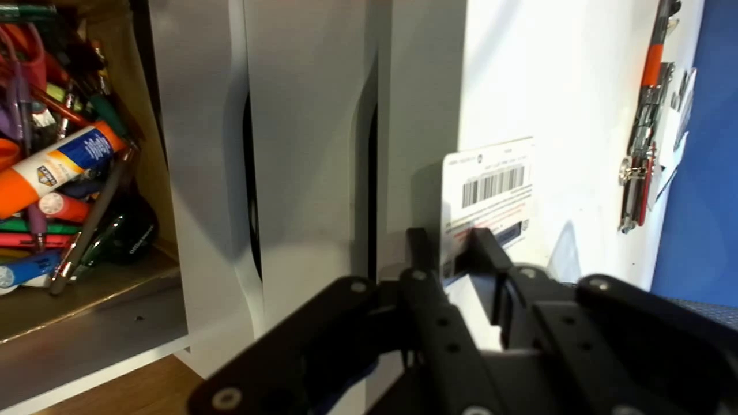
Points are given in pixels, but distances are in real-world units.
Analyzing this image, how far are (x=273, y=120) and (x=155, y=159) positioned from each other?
0.553 ft

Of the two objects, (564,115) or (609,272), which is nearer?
(564,115)

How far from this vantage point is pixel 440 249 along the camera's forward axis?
150mm

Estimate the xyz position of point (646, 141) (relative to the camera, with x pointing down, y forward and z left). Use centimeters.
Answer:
(-6.3, 38.6, -25.1)

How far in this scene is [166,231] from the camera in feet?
1.232

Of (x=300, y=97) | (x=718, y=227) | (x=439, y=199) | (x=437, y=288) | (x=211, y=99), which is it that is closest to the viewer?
(x=437, y=288)

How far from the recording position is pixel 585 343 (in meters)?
0.090

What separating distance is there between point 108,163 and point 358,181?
0.877 ft

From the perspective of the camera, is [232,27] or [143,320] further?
[143,320]

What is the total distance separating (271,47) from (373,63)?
0.246 feet

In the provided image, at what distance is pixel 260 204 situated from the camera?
0.256 meters

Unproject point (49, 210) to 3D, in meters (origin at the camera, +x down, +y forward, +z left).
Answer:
(0.000, 0.321, 0.244)

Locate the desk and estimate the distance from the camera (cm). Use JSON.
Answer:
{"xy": [547, 86], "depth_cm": 20.5}

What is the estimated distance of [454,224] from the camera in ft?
0.505

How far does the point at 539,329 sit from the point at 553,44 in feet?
0.512

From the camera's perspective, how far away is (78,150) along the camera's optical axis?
0.325m

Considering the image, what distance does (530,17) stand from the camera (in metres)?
0.176

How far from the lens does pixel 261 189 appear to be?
0.252 m
